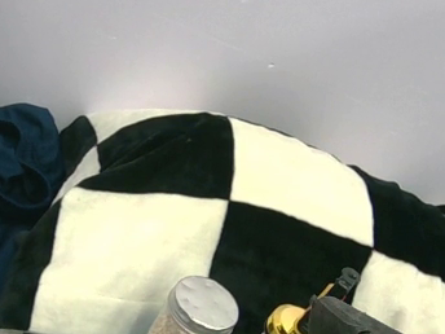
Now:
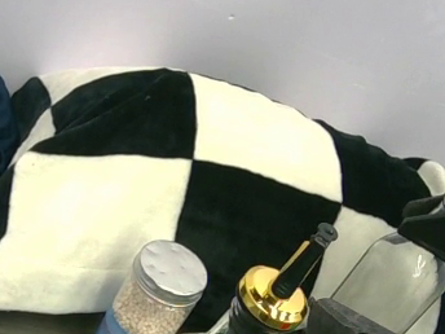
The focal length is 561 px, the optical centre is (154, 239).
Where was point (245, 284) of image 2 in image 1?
[272, 320]
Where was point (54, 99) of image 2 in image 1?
[101, 137]
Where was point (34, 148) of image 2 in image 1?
[80, 184]
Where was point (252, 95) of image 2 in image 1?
[289, 140]
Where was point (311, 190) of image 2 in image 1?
[342, 234]
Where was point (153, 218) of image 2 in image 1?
[189, 254]
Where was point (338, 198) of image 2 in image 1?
[369, 243]
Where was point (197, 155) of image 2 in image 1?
[233, 197]
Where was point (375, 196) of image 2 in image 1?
[407, 241]
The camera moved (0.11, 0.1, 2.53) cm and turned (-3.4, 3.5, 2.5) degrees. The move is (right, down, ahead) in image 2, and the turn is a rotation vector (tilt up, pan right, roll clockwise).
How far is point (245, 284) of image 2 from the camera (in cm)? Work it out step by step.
Same point in image 1: (272, 320)
Lens distortion: small
Without the rotation = (272, 320) rotated by (3.4, -3.5, -2.5) degrees = (239, 281)
Shift in x = 239 - 245 = -6 px, too small to triangulate
Estimated depth ~ 27.0 cm
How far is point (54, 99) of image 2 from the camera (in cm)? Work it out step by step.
Same point in image 1: (101, 137)
Lens distortion: small
Without the rotation = (101, 137) rotated by (3.4, -3.5, -2.5) degrees = (60, 104)
Shift in x = 60 - 54 = 6 px, too small to triangulate
Estimated depth ~ 60.6 cm
